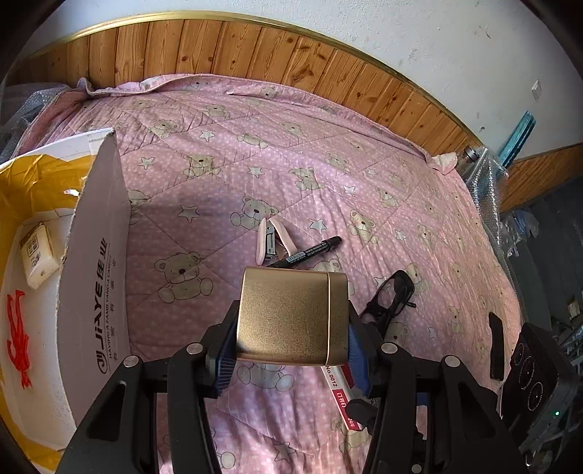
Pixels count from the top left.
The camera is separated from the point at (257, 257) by 0.262 m.
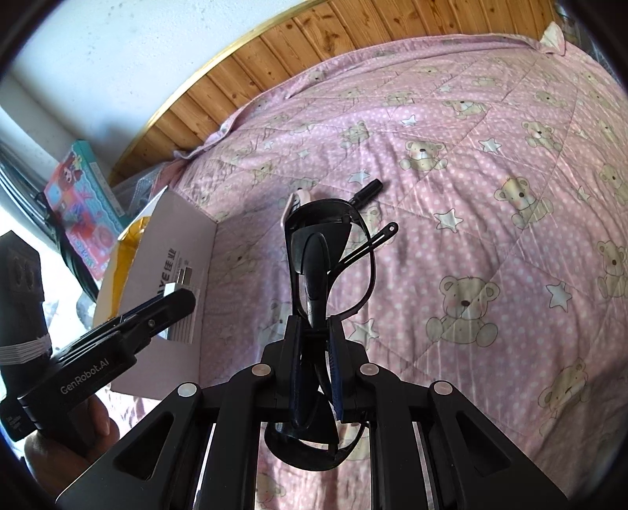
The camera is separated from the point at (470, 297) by 0.164 m.
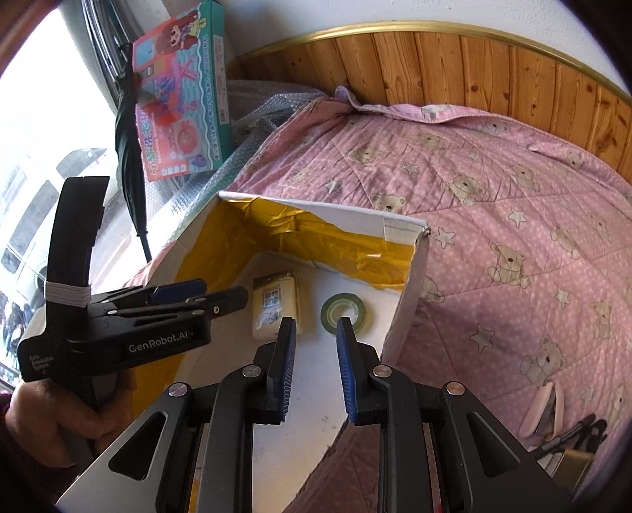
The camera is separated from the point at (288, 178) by 0.425 m.
